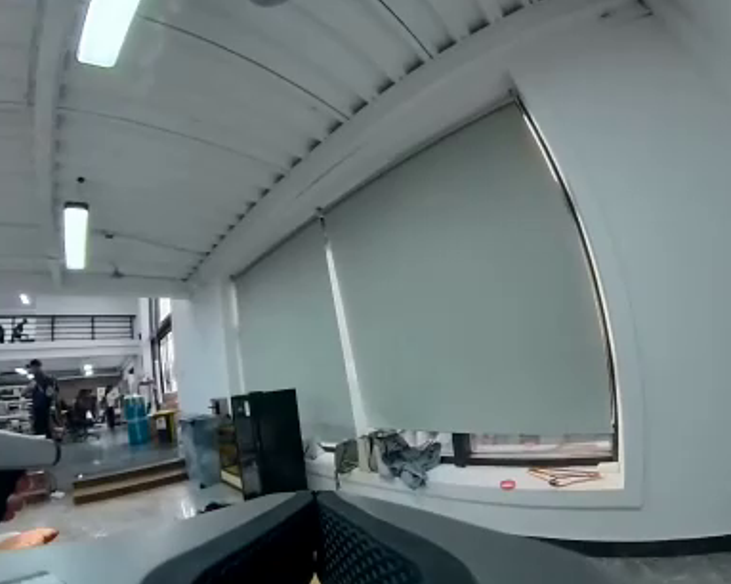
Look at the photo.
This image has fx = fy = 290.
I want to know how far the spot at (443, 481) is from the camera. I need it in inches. ~57.1 in.
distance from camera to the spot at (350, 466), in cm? ~185.7 cm.
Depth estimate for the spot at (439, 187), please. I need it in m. ~1.937 m.
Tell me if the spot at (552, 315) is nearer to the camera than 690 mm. No.
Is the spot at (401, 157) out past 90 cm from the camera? Yes.
